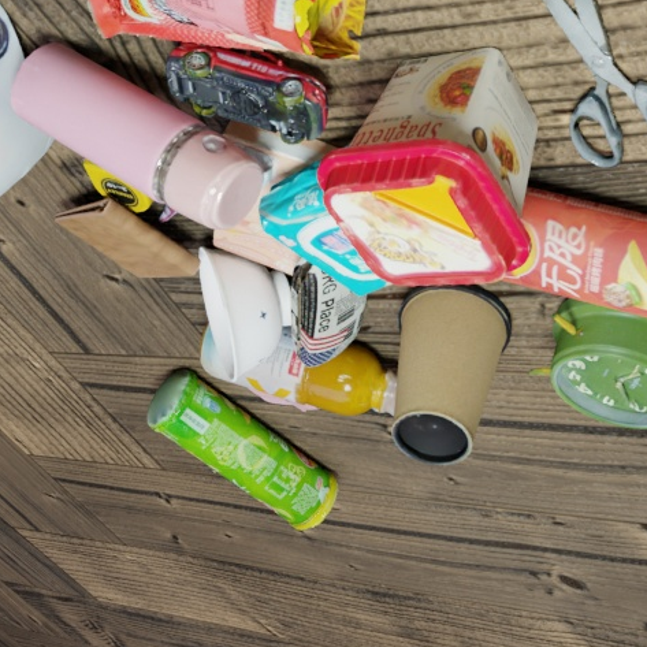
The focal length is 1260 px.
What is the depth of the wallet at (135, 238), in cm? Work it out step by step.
Edge pixels: (77, 206), (184, 277)
True span across the line of sight ≈ 11.2 cm
Apparent span = √((184 - 77)² + (277 - 206)²) = 128 px
Distance = focal length × true span / apparent span = 1260 × 11.2 / 128 = 110.2 cm
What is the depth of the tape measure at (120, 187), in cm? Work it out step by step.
Edge pixels: (82, 162), (153, 206)
True span across the line of sight ≈ 6.9 cm
Apparent span = √((153 - 82)² + (206 - 162)²) = 84 px
Distance = focal length × true span / apparent span = 1260 × 6.9 / 84 = 103.5 cm
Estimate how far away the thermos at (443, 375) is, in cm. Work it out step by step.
Edge pixels: (457, 286), (444, 464)
True span across the line of sight ≈ 14.0 cm
Apparent span = √((457 - 444)² + (464 - 286)²) = 178 px
Distance = focal length × true span / apparent span = 1260 × 14.0 / 178 = 99.1 cm
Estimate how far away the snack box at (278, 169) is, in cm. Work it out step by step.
Edge pixels: (278, 135), (246, 259)
True span across the line of sight ≈ 10.1 cm
Apparent span = √((278 - 246)² + (259 - 135)²) = 128 px
Distance = focal length × true span / apparent span = 1260 × 10.1 / 128 = 99.4 cm
